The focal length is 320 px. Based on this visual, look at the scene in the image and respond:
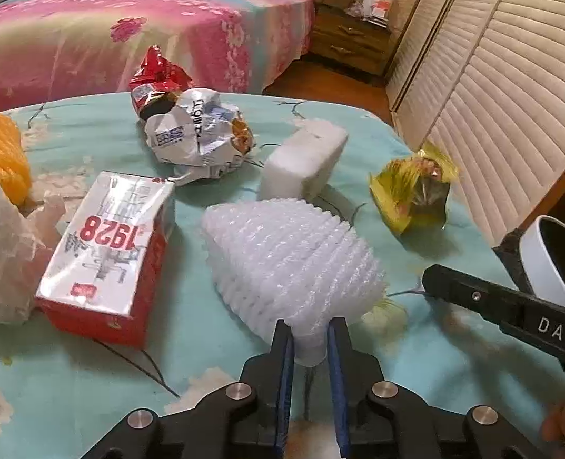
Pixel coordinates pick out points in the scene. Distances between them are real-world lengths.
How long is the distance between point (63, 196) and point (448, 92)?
1.216 metres

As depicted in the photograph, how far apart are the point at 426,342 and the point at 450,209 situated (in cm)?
15.7

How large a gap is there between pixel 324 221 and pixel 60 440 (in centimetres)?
16.2

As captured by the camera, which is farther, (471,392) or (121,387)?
(471,392)

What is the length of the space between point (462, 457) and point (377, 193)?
0.217 meters

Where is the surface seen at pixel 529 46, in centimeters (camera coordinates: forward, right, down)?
(54.8, 59.4, -47.1)

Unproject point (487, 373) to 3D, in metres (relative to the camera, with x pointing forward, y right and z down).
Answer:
(0.167, 0.131, 0.092)

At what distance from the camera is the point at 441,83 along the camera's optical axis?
1120 millimetres

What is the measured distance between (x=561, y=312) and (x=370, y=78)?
2267 millimetres

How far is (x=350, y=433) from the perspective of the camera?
64 millimetres

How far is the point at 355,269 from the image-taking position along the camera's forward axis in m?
0.140

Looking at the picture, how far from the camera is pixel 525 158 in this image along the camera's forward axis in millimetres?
533

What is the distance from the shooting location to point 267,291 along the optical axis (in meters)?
0.122

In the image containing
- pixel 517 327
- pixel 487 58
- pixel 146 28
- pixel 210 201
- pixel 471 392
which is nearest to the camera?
pixel 517 327

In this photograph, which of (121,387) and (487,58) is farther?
(487,58)

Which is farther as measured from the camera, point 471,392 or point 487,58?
point 487,58

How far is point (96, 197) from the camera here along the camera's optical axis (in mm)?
155

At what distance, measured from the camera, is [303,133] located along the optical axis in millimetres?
217

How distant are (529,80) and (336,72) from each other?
159.6 centimetres

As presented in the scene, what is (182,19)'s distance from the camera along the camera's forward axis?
54.2cm

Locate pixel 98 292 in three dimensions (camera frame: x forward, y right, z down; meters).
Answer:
(0.120, -0.077, 0.025)

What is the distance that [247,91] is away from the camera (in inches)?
34.47

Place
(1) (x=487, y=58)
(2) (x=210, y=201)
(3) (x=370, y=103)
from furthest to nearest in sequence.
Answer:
(3) (x=370, y=103) > (1) (x=487, y=58) > (2) (x=210, y=201)
